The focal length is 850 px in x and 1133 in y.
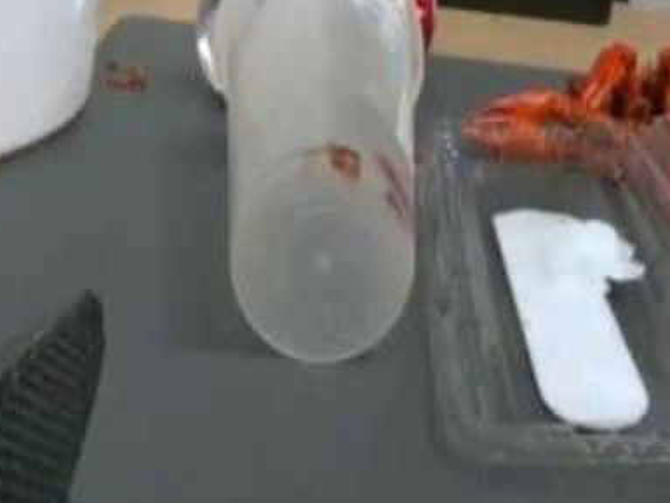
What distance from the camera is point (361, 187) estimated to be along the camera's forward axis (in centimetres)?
25.3

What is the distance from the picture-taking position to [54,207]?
34.6cm

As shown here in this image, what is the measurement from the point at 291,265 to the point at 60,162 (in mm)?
164

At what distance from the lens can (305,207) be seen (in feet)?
0.83

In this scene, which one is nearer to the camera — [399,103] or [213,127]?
[399,103]

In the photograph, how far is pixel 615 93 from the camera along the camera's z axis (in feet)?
1.51

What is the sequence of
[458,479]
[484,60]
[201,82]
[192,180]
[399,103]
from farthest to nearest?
1. [484,60]
2. [201,82]
3. [192,180]
4. [399,103]
5. [458,479]

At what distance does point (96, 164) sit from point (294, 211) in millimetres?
161

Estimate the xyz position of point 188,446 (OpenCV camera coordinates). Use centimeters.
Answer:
(-4.0, 4.1, 24.0)

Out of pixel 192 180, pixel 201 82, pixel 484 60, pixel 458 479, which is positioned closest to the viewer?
pixel 458 479

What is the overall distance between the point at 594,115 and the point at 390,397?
21.7 centimetres

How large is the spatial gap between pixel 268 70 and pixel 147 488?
0.380 ft

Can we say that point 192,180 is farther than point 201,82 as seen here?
No

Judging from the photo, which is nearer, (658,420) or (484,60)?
(658,420)

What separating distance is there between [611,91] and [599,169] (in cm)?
7.0

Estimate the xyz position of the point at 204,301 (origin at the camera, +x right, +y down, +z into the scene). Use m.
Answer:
(-0.045, 0.013, 0.301)

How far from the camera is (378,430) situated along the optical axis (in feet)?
0.83

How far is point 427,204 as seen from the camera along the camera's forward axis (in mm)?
366

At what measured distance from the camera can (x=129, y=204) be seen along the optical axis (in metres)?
0.35

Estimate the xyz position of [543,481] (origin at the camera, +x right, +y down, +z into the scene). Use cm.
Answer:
(5.9, 4.9, 23.8)

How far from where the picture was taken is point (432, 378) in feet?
0.88

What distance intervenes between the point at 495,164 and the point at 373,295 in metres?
0.16

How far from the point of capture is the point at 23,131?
14.83 inches
